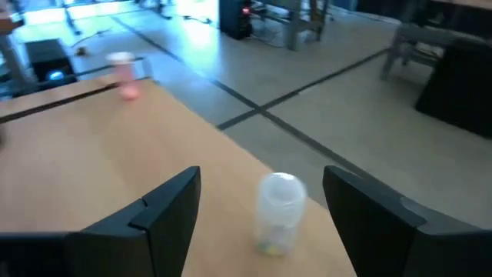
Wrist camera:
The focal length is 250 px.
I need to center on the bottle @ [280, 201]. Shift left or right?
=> right
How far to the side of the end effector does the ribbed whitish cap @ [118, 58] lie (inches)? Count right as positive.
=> -6.8
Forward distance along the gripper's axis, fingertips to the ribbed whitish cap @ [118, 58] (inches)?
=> 9.3
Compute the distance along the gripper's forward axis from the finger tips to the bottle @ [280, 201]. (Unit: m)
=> 0.037
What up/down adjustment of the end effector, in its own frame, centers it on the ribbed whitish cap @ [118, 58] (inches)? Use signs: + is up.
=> 1.5
